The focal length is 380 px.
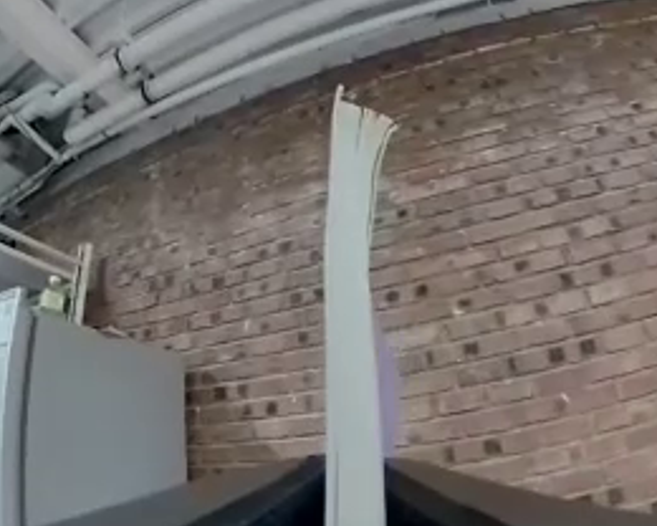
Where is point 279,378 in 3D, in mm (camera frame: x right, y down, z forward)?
(-137, 318, 1024)

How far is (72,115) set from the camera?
1.51 meters

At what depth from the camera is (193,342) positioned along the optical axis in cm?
116.2

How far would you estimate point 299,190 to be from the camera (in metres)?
1.24

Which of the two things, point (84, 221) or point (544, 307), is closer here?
point (544, 307)

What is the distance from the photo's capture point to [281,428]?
96.8cm

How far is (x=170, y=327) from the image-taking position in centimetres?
121.2

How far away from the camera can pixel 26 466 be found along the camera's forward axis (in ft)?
1.72

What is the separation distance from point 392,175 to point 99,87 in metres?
1.18

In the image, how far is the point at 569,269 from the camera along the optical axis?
2.861ft

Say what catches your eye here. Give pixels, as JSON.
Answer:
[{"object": "thin notebook", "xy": [357, 380]}]

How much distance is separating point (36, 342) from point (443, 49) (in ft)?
4.99

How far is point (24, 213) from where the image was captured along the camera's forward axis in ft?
6.19

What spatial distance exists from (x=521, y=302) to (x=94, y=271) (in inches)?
61.63

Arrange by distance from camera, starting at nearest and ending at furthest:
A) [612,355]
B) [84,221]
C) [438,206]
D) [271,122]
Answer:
[612,355] → [438,206] → [271,122] → [84,221]

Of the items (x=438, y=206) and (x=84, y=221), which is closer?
(x=438, y=206)

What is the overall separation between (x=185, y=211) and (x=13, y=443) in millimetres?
1010

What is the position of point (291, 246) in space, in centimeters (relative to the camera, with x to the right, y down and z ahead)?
(-11.3, -5.1, 116.8)
